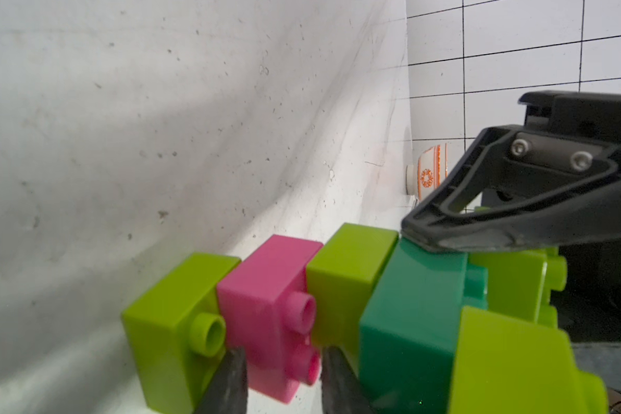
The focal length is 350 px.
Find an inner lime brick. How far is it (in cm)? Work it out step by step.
Position in the image: (346, 271)
Endpoints: (322, 346), (360, 225)
Size in pixels = sqrt((360 - 322)^2 + (346 - 225)^2) = 127 px
Real size ≈ 3.8 cm
Depth = focal length * real size / size in pixels = 350 * 3.8 / 127 = 10.5 cm
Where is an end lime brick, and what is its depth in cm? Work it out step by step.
Position in the image: (174, 338)
Endpoints: (123, 325), (223, 342)
Size in pixels = sqrt((223 - 123)^2 + (342 - 325)^2) = 101 px
Real size ≈ 2.6 cm
Depth = focal length * real size / size in pixels = 350 * 2.6 / 101 = 9.0 cm
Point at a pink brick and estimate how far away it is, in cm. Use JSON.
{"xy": [265, 300], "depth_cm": 8.8}
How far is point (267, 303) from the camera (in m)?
0.088
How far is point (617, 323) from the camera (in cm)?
12.2
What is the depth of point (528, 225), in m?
0.102
